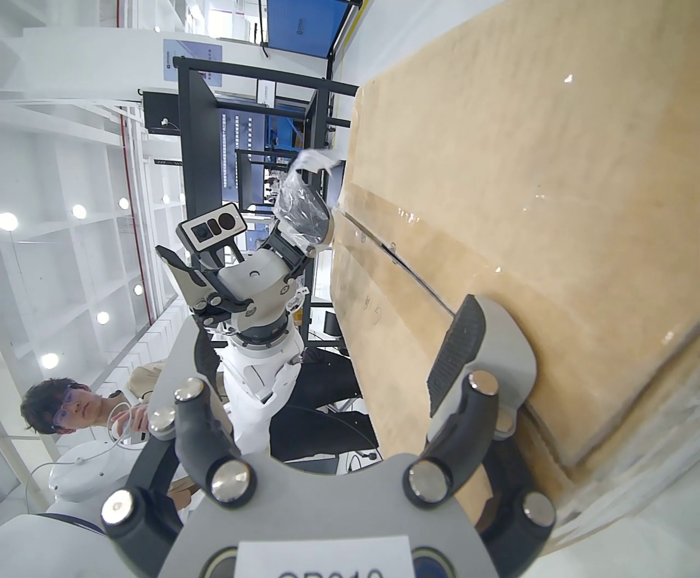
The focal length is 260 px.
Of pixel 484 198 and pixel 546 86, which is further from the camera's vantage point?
pixel 484 198

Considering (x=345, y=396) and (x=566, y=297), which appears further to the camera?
(x=345, y=396)

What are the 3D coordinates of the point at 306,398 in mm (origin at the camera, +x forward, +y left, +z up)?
(935, 139, -415)

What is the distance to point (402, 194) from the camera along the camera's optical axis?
0.545 feet

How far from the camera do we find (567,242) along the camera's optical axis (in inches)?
2.76

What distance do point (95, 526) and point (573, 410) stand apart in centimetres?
60.9

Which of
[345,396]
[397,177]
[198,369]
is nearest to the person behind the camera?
[198,369]

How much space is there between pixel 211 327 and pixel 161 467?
17.6cm

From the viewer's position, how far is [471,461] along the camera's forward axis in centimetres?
5.9

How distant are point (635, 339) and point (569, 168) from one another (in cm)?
4.6

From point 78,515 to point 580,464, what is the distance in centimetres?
62.1

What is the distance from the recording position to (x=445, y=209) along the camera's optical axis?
12.4 cm

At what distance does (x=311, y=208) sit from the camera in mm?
213

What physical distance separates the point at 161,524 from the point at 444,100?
17.9 cm

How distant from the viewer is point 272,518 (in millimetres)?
50

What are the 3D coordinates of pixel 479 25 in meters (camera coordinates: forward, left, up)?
(0.097, -0.053, 0.102)

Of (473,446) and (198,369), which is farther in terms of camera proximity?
(198,369)

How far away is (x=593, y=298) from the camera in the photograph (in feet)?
0.21

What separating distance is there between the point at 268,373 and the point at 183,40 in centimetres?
359.9

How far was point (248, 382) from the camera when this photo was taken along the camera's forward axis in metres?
0.33

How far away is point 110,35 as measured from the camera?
2.21 metres

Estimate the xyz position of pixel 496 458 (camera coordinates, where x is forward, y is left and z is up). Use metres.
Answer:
(0.071, -0.042, -0.049)

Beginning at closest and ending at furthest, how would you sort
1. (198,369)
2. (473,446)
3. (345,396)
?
(473,446) → (198,369) → (345,396)
